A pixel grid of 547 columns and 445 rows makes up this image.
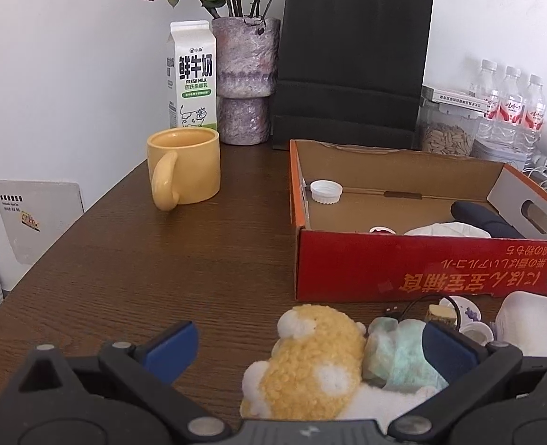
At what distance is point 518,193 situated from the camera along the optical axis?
402 millimetres

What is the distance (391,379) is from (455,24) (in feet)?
2.276

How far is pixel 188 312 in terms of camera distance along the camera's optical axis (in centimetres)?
27.4

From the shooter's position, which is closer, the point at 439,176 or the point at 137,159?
the point at 439,176

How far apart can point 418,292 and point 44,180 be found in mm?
1019

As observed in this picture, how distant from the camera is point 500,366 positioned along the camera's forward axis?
0.071m

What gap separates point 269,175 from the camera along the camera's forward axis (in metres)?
0.526

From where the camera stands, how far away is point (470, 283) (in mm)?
272

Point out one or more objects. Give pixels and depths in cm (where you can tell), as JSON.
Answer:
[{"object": "red cardboard box", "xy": [445, 275], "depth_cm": 26.7}, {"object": "black paper bag", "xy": [351, 63], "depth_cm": 54.8}, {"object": "white cap", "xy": [326, 191], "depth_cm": 43.9}, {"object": "white tissue", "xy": [448, 231]}, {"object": "milk carton", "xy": [192, 74], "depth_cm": 53.7}, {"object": "dark pouch", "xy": [485, 216], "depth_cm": 35.2}]

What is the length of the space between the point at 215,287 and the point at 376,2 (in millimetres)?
516

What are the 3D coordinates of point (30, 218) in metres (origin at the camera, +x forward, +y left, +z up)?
(0.946, 0.791, 0.021)

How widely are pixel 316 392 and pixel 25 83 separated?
3.390 ft

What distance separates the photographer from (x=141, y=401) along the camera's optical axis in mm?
67

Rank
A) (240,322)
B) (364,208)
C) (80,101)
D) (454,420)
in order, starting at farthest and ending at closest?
(80,101)
(364,208)
(240,322)
(454,420)

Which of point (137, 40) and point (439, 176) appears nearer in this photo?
point (439, 176)

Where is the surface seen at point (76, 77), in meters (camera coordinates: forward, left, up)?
(0.723, 0.493, 0.356)

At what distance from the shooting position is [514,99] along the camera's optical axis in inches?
22.61

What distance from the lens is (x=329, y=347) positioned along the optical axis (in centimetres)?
17.7
